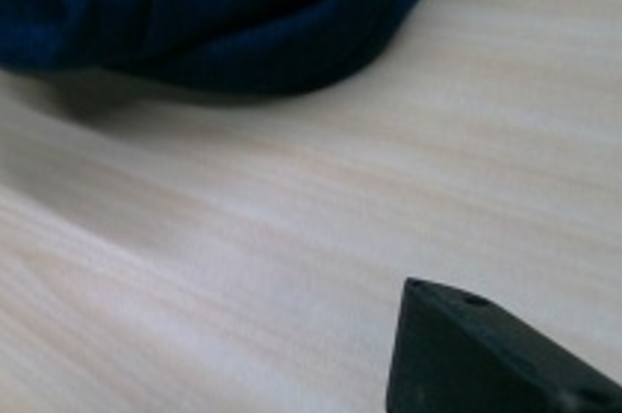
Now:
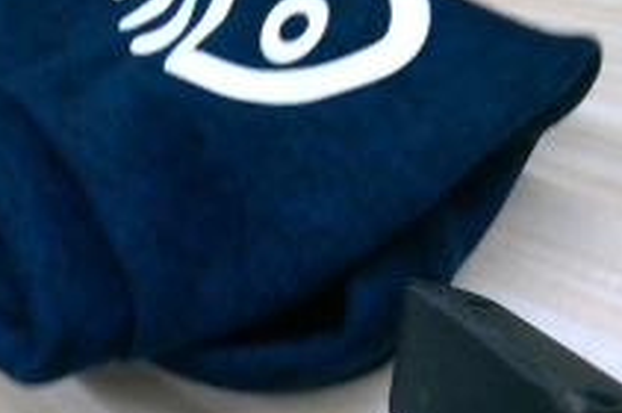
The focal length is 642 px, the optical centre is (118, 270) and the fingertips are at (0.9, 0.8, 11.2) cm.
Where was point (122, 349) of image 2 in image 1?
[141, 26]
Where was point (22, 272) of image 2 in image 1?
out of view
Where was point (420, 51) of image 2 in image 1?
out of view
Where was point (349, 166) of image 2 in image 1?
out of view
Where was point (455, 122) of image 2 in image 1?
out of view
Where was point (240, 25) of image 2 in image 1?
out of view
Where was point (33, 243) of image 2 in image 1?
out of view
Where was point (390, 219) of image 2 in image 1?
out of view
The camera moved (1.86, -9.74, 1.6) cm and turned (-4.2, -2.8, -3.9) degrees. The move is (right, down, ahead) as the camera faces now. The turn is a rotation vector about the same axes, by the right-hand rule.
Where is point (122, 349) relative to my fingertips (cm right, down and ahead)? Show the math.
Match in image 1: (141, 26)
Lens distortion: small
Corrected for the turn = (141, 26) rotated by (4.2, 2.8, 3.9) degrees = (192, -27)
Parallax in y = -27 − 349 = -376 px
Pixels from centre = -27 − 270 = -297 px
Depth = (focal length × move down − pixels from centre × move ahead) ÷ parallax = (642 × (-9.74) − (-297) × 1.6) ÷ (-376) = (-6253.08 − (-475.2)) ÷ (-376) = -5777.88 ÷ (-376) = 15.4 cm
Right of the camera = (x − centre x) × depth ÷ focal length = (122 − 118) × 15.4 ÷ 642 = 0.1 cm
Down from the camera = (y − centre y) × depth ÷ focal length = (349 − 270) × 15.4 ÷ 642 = 1.9 cm
Offset = (right, down, depth) − fingertips = (0.1, 1.9, 15.4) − (0.9, 0.8, 11.2) = (-0.8, 1.1, 4.2) cm
Between the fingers? no
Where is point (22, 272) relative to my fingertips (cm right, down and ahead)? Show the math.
Match in image 1: out of view, so can't triangulate
Estimated depth ≈ 15.4 cm
Right of the camera = (x − centre x) × depth ÷ focal length = (22 − 118) × 15.4 ÷ 642 = -2.3 cm
Down from the camera = (y − centre y) × depth ÷ focal length = (272 − 270) × 15.4 ÷ 642 = 0.0 cm
Offset = (right, down, depth) − fingertips = (-2.3, 0.0, 15.4) − (0.9, 0.8, 11.2) = (-3.2, -0.8, 4.2) cm
Between the fingers? no
